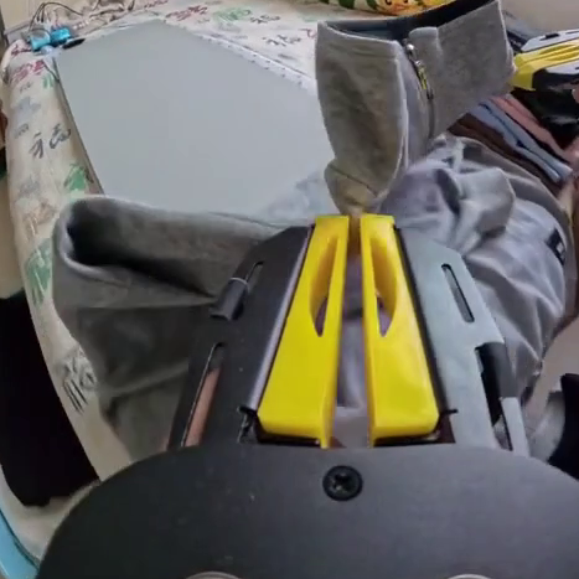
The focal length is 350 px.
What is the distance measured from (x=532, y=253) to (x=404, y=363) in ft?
1.34

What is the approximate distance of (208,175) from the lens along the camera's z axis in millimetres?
481

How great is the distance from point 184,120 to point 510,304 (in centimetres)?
59.9

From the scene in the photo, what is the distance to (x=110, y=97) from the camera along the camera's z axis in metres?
0.67

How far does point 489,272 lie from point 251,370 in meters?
0.36

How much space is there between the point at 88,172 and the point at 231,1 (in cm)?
118.1

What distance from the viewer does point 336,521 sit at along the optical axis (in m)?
0.05

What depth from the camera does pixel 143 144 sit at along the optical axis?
54.3 cm

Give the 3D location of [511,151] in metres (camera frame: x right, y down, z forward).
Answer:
(0.366, -0.217, 0.465)

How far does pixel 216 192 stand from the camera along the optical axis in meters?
0.46

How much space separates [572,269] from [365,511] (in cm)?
53.8

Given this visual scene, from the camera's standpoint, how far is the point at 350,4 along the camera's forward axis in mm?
1065

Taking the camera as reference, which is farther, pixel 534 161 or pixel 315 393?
pixel 534 161

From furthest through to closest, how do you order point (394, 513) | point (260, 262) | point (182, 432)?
point (260, 262) → point (182, 432) → point (394, 513)

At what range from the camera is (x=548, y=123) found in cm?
41.5

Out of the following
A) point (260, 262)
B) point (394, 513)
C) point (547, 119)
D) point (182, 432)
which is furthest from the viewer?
point (547, 119)

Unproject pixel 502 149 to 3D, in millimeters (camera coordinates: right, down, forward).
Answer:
(356, -224, 475)

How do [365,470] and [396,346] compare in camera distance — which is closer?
[365,470]

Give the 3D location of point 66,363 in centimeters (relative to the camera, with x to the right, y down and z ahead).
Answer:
(-25.3, 9.4, 35.9)

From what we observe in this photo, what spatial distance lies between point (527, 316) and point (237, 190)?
0.39 meters

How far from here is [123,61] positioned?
2.598ft

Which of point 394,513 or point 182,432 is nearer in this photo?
point 394,513

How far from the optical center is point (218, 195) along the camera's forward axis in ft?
1.49
